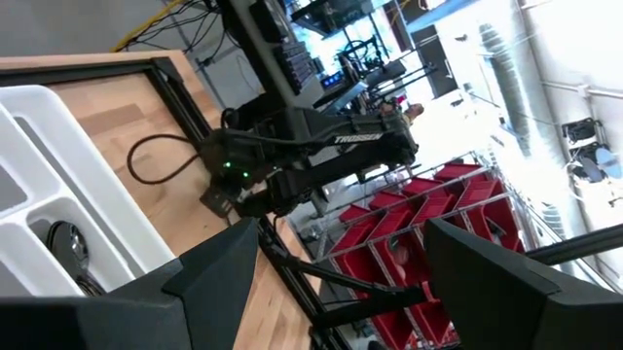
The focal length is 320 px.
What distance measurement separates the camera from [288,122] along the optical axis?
0.485 meters

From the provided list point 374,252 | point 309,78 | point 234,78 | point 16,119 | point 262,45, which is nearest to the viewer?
point 16,119

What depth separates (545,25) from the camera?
150.79 inches

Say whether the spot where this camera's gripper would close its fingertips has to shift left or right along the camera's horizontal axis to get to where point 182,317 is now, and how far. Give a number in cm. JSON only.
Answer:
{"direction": "left", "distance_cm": 3.4}

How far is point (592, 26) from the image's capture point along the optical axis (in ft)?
10.521

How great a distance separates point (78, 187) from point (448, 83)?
16.341 ft

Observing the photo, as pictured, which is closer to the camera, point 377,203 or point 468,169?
point 468,169

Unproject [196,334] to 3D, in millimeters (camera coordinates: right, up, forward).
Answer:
(-24, -31, 63)

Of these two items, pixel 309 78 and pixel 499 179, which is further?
pixel 499 179

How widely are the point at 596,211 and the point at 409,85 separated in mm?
2834

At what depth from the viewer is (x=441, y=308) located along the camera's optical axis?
280.9 cm

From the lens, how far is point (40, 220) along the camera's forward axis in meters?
0.343

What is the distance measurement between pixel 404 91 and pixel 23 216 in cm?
467.4

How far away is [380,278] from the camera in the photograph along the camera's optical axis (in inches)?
101.85

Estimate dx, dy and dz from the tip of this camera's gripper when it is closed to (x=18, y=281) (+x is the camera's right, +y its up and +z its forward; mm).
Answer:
(-309, -85, 206)

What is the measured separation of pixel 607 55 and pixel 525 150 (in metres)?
1.588

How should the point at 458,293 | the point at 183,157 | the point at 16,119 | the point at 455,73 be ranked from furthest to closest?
the point at 455,73 → the point at 183,157 → the point at 16,119 → the point at 458,293

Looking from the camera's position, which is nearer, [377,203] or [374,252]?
[374,252]

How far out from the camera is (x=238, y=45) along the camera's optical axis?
37.25 inches

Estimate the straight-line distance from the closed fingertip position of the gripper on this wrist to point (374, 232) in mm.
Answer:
2602

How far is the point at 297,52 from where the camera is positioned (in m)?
1.136

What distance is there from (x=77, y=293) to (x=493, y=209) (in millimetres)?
2635

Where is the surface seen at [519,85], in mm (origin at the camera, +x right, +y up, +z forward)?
(2790, 1267, 4248)

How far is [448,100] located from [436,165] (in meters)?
1.831

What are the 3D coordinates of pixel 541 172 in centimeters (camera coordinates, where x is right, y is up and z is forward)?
(325.7, 7.9, 446.9)

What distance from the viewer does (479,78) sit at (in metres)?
4.519

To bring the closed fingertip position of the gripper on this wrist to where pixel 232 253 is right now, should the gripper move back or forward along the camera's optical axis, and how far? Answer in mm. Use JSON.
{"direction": "back", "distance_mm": 30}
